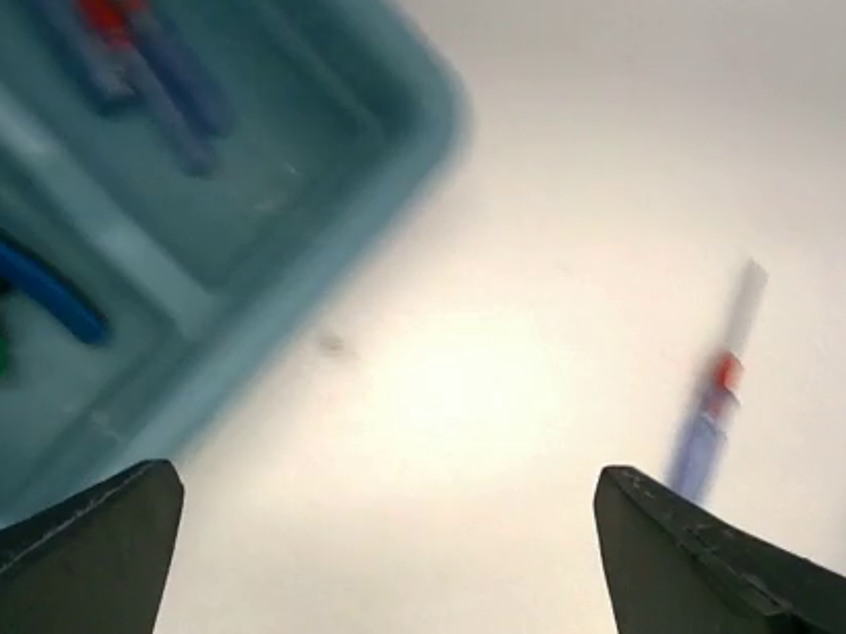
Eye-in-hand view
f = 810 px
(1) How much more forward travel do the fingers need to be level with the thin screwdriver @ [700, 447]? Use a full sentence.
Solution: In the gripper's forward direction, the gap from the tips to the thin screwdriver @ [700, 447] measures 19.2 centimeters.
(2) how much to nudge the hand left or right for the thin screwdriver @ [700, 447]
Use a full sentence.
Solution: The left/right displacement of the thin screwdriver @ [700, 447] relative to the tool tip is 16.9 centimeters right.
